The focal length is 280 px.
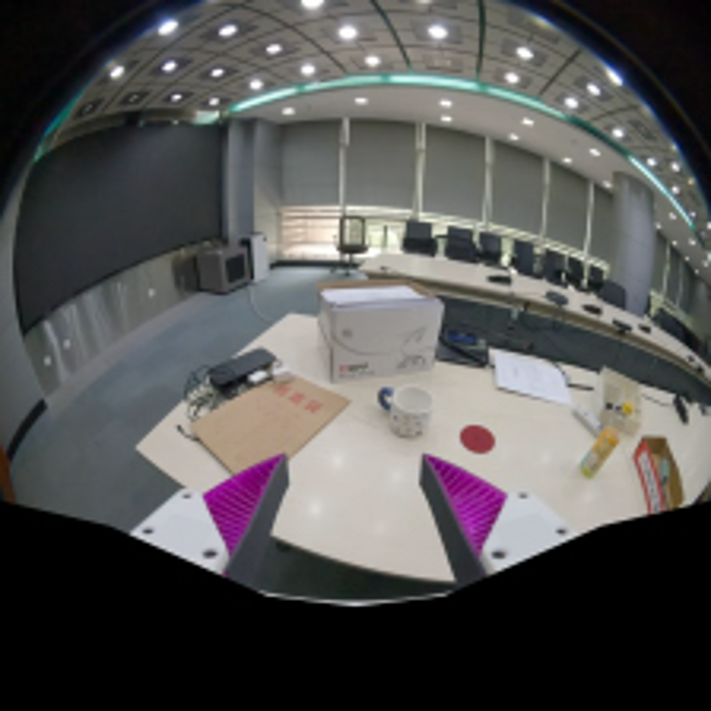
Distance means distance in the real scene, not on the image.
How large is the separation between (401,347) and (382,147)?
16.521 ft

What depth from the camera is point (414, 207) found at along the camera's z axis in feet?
14.969

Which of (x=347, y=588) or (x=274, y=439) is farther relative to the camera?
(x=347, y=588)

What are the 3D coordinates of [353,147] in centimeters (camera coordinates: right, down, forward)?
(-3.7, -384.0, 408.4)

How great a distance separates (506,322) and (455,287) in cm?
69.0

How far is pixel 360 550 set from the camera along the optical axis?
370mm

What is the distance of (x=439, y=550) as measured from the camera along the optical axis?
362 millimetres

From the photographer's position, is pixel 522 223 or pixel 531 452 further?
pixel 522 223

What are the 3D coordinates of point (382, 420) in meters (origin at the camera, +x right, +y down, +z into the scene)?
(0.063, 0.157, 0.648)

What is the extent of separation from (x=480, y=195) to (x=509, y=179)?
79.3cm

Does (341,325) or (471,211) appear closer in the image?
(341,325)

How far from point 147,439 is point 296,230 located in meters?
5.226

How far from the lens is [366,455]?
0.554m

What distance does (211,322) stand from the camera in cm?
293.9

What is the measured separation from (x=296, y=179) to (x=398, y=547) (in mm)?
5615

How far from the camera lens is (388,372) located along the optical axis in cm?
79.3

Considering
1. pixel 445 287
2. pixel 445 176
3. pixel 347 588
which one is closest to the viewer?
pixel 347 588

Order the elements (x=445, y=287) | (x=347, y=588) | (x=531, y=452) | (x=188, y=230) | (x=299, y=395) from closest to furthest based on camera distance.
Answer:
1. (x=531, y=452)
2. (x=299, y=395)
3. (x=347, y=588)
4. (x=445, y=287)
5. (x=188, y=230)

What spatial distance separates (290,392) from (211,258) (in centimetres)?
351.8

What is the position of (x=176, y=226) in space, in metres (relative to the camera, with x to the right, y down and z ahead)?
(-2.368, -1.683, 2.783)

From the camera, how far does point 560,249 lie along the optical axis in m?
4.409

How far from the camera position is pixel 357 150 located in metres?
4.111

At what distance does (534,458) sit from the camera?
52.0 centimetres
